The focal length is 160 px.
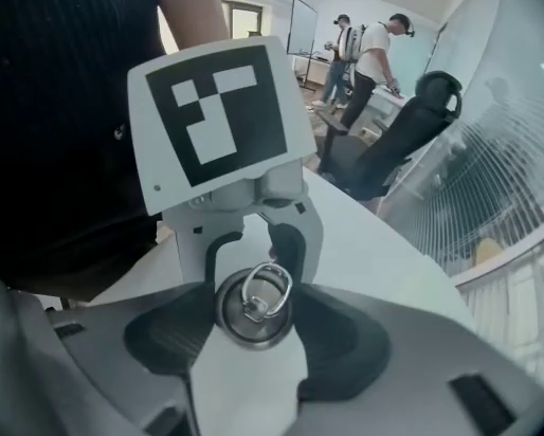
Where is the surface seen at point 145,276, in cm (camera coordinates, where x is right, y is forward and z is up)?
(-19.3, 19.7, -9.6)

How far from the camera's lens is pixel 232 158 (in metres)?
0.065

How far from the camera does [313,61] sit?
2.280m

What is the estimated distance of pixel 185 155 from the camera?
0.056 meters

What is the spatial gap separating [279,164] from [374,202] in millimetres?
1487

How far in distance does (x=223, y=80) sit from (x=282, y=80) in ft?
0.086

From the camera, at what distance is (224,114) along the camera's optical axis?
5.4cm

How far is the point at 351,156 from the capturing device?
0.922 m

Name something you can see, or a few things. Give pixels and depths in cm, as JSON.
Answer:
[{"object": "lid", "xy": [254, 307], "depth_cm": 9.3}]

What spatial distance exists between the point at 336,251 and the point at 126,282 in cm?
35.0

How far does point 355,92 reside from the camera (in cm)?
144.9

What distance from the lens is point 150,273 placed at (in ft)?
0.662

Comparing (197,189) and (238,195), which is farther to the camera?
(238,195)

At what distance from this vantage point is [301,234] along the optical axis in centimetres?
12.9

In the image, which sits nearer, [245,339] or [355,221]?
[245,339]

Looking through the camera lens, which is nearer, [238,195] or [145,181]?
[145,181]

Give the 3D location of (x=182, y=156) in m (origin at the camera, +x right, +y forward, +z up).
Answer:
(-0.036, 0.055, 0.025)
